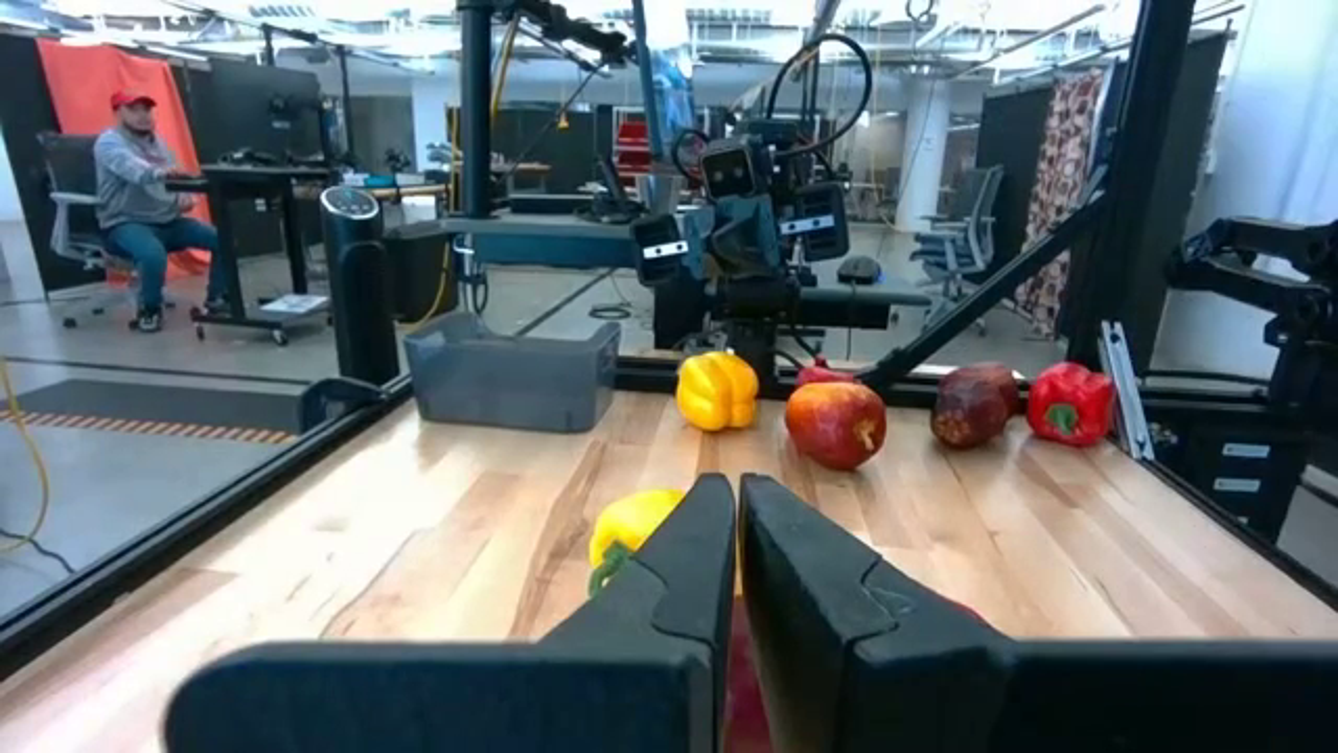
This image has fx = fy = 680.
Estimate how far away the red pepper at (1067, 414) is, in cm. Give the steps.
Actual size ≈ 7.6 cm
Edge pixels: (1061, 442), (1080, 365)
Size in the image = √((1080 - 1061)² + (442 - 365)²) = 79 px
Depth = focal length × actual size / size in the image = 680 × 7.6 / 79 = 65.4 cm
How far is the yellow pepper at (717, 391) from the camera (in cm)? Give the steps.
Actual size ≈ 7.7 cm
Edge pixels: (678, 391), (757, 391)
Size in the image = 757 - 678 = 79 px
Depth = focal length × actual size / size in the image = 680 × 7.7 / 79 = 66.3 cm
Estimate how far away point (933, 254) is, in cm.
523.2
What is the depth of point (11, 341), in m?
3.665
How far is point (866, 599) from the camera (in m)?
0.065
